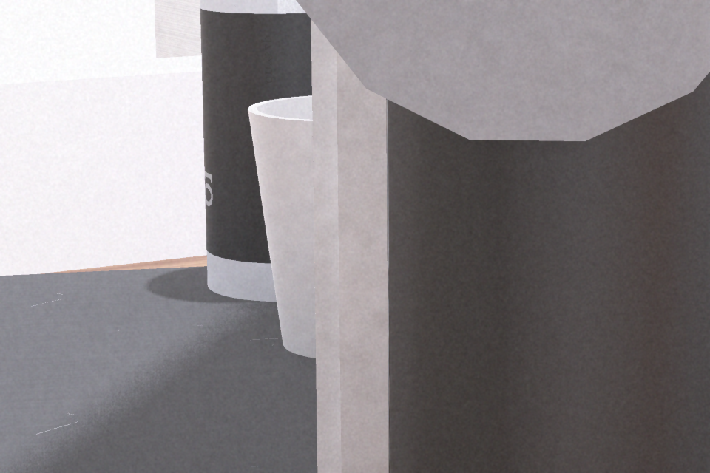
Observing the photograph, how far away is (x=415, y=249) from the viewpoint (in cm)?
31.8

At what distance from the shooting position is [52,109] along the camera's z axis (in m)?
2.67

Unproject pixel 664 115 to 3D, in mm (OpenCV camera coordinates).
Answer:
(49, -19, 302)

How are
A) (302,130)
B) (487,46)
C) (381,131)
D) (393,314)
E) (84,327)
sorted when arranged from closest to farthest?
(487,46), (393,314), (381,131), (302,130), (84,327)

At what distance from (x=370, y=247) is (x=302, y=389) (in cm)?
17.2

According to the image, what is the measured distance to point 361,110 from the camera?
17.76 inches

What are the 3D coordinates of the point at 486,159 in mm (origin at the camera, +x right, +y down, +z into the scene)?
(21, -12, 304)

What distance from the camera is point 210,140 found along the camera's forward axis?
2.447ft

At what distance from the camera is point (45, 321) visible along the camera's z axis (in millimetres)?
715

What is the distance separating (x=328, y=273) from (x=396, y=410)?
137 mm

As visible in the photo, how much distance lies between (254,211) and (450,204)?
1.409 ft

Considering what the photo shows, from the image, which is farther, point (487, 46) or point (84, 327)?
point (84, 327)

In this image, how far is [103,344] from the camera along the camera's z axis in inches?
26.78

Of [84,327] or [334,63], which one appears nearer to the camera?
[334,63]

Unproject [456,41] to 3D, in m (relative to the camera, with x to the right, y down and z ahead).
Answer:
(0.015, -0.029, 0.288)

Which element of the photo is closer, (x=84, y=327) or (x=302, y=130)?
(x=302, y=130)

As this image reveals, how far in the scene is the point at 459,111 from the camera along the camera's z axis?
29.0 cm

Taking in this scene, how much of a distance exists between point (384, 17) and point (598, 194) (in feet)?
0.15

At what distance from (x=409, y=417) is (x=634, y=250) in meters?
0.05

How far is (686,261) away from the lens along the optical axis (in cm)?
31.1

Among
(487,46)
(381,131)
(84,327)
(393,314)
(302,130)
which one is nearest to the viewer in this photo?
(487,46)

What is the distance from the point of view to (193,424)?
0.58 metres

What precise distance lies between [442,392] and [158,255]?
2.48 metres
